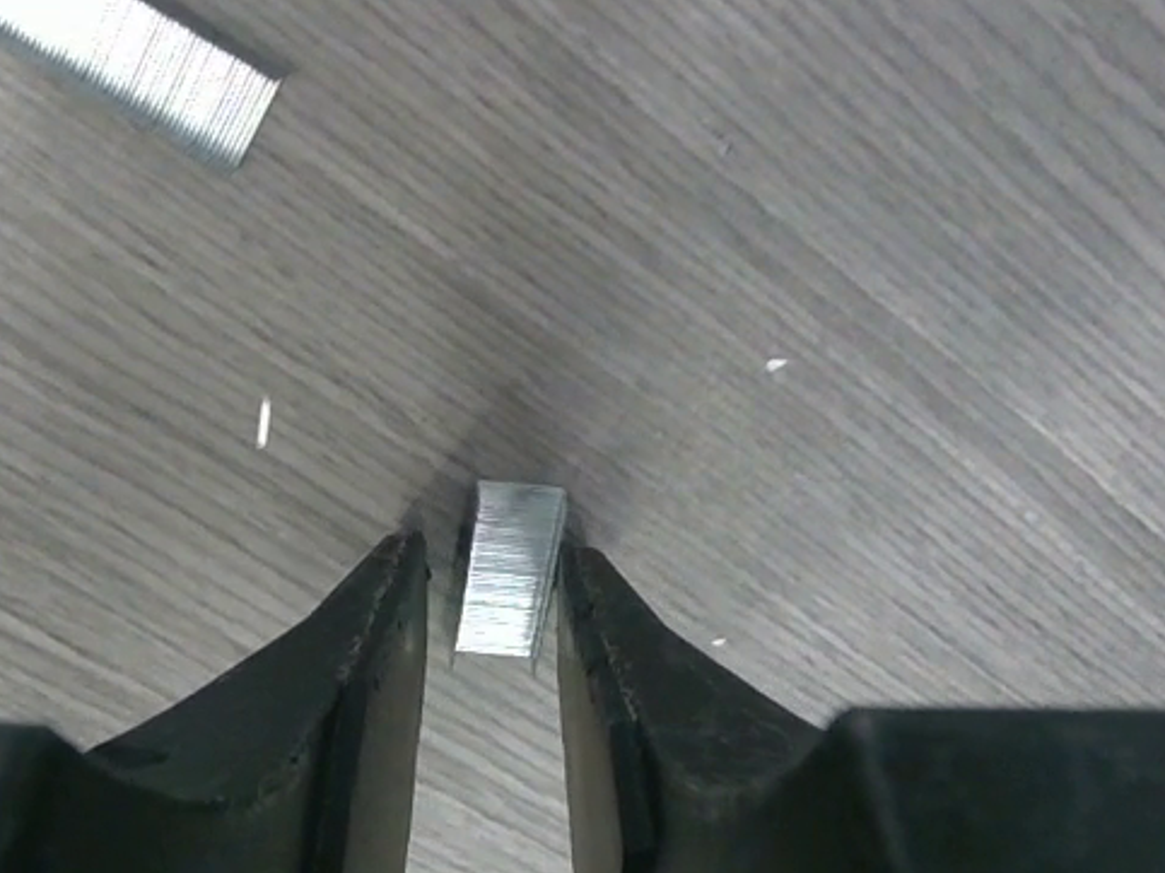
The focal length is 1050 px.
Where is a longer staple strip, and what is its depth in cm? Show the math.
Location: (39, 1)
Edges: (91, 85), (139, 1)
Span in the image = √((139 - 91)² + (85 - 1)²) = 97 px
Physical span ≈ 1.1 cm
Distance from the camera = focal length × physical span / span in the image = 1050 × 1.1 / 97 = 11.9 cm
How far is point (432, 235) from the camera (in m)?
0.13
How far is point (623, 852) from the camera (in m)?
0.07
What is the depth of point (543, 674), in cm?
16.1
